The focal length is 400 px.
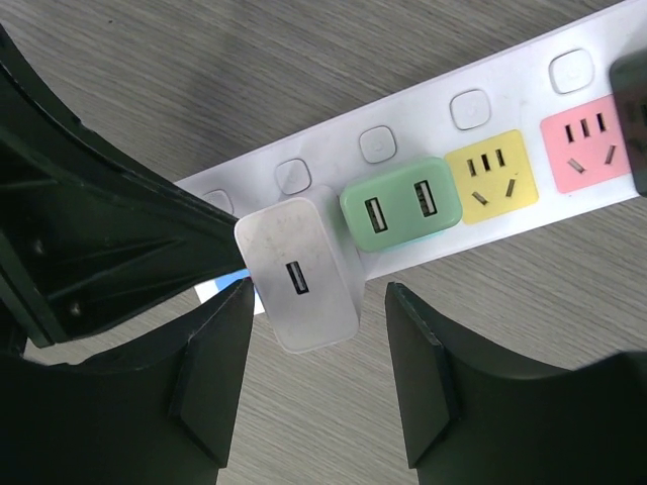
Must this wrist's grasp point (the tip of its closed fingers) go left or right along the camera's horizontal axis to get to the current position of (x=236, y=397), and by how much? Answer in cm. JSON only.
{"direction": "left", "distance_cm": 2.5}

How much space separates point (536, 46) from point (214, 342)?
166 mm

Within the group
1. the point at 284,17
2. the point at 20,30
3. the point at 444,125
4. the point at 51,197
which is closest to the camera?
the point at 51,197

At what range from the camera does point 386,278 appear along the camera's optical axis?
0.728ft

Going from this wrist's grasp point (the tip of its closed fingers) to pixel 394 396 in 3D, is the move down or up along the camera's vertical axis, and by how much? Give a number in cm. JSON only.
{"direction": "down", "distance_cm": 7.5}

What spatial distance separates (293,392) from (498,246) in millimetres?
150

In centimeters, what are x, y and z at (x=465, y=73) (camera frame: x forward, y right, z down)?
(16.6, 5.9, -7.1)

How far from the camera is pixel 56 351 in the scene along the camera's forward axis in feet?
0.88

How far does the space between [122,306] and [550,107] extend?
191mm

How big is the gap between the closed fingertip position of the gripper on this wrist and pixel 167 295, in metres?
0.06

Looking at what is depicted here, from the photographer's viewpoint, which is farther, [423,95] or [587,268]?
[587,268]

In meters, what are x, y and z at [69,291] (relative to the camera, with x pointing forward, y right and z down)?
(0.134, -0.087, 0.017)

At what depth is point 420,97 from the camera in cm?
17.0

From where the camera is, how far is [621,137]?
161 mm

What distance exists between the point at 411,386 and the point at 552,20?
0.18m

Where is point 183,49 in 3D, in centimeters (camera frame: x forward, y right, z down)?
(21.2, -7.6, -10.4)

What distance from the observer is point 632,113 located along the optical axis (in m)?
0.16

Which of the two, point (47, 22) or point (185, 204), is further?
point (47, 22)

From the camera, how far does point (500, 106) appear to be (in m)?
0.17

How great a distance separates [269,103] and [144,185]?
95 mm

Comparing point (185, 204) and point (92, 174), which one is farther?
point (185, 204)

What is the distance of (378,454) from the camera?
24.8 cm

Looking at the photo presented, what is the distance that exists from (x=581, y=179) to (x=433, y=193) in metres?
0.08

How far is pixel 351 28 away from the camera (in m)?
0.20

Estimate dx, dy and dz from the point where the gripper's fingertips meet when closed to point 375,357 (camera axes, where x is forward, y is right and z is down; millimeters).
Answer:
(84, 33, 50)

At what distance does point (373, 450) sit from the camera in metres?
0.25

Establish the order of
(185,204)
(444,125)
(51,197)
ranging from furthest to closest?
(444,125)
(185,204)
(51,197)
